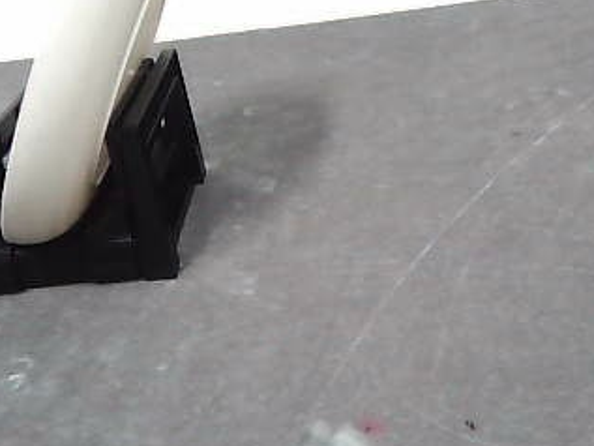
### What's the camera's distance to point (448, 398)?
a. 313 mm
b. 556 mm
a

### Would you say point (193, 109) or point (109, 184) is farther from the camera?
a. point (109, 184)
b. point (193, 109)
b

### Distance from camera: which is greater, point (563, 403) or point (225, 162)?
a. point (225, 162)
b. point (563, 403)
a

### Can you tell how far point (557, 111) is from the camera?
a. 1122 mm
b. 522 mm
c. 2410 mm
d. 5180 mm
b

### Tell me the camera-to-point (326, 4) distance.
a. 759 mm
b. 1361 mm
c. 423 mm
a

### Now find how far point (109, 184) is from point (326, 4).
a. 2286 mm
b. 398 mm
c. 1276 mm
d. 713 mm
b

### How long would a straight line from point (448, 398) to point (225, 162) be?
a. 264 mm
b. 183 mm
a

